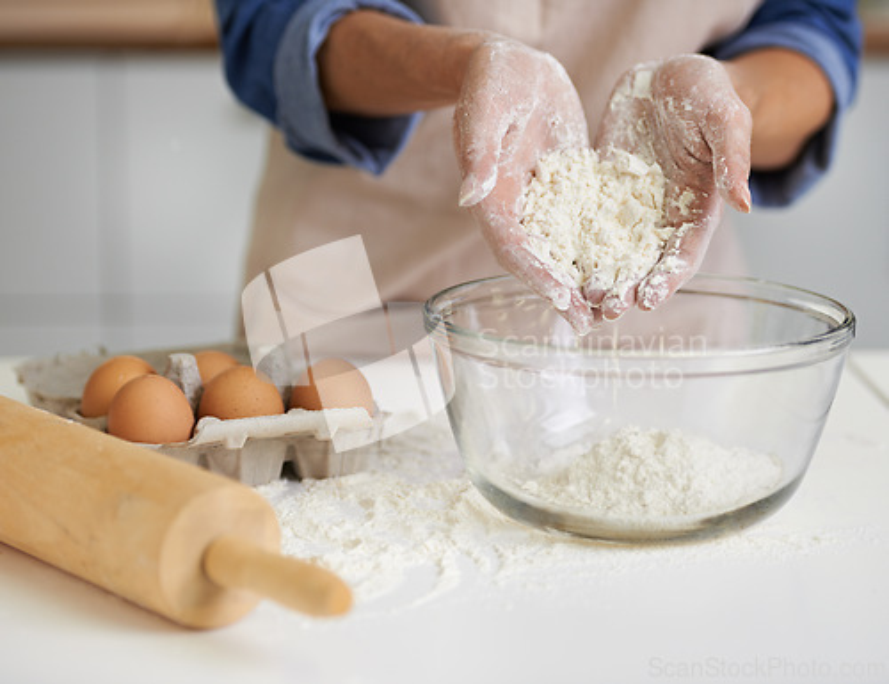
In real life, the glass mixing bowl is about 206 mm long.
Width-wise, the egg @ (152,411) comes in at 45 mm.
